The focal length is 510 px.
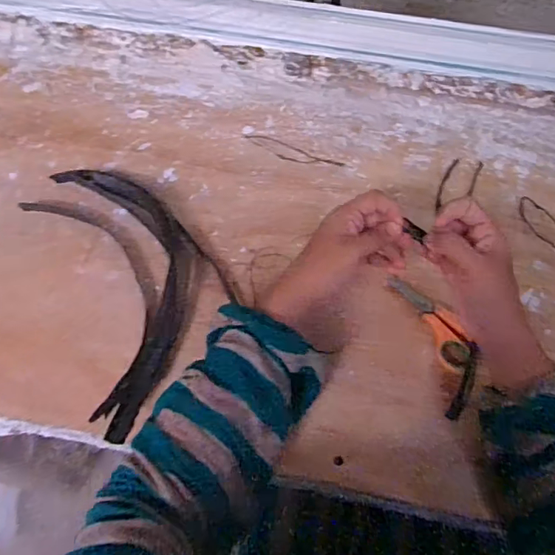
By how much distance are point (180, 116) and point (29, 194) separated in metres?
0.197

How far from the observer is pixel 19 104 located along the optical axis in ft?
2.174

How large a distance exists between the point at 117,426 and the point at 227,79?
0.445 m

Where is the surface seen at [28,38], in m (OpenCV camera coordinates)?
(-0.348, -0.336, 0.720)

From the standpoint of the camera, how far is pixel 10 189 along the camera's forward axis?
1.935 feet

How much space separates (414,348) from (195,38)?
488mm

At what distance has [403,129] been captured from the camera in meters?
0.610

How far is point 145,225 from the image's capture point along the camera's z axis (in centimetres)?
56.0

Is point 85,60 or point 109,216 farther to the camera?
point 85,60

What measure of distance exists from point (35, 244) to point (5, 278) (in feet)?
0.142

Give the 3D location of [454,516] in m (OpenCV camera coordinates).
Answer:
(0.141, 0.188, 0.412)

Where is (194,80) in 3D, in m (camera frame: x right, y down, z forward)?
(-0.110, -0.263, 0.670)

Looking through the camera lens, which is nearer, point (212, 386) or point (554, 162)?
point (212, 386)

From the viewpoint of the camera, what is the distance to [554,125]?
0.605 meters

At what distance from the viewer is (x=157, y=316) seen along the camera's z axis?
50.1cm

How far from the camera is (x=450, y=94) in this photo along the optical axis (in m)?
0.625

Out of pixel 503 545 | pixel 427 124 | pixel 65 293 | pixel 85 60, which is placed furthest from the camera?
pixel 85 60

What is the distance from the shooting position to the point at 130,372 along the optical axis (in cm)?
48.0

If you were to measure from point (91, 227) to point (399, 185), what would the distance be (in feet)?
1.132

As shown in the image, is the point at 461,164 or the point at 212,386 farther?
the point at 461,164

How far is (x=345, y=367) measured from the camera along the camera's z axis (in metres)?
0.482

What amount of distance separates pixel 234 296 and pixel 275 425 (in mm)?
137

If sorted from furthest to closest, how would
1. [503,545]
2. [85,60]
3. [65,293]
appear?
1. [85,60]
2. [65,293]
3. [503,545]
